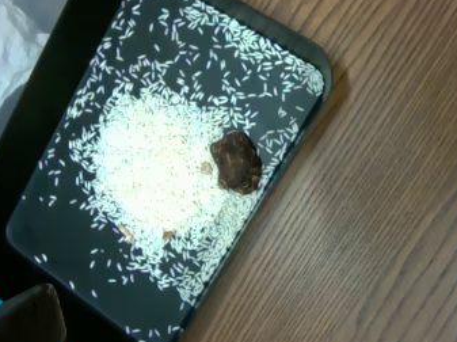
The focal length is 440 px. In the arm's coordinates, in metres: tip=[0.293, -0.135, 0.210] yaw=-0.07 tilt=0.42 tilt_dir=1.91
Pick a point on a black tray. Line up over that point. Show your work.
Black tray: at (7, 265)
Spot straight below the gripper: (326, 184)
Offset right in the image ≈ -0.251 m
Offset up in the image ≈ -0.072 m
Image right, in the arm's axes = (cos(yaw), sin(yaw)) = (cos(-0.07), sin(-0.07)) = (0.998, -0.070)
Image up, in the arm's axes = (-sin(yaw), cos(yaw)) = (0.070, 0.998)
Move = offset right × image right + offset up × image up = -0.251 × (0.998, -0.070) + (-0.072) × (0.070, 0.998) = (-0.256, -0.054) m
New position = tip + move = (0.293, -0.135) + (-0.256, -0.054) = (0.037, -0.189) m
Distance to move = √((-0.256)² + (-0.054)²) = 0.262 m
Already lined up (within 0.02 m)? 0.262 ≥ 0.02, so no
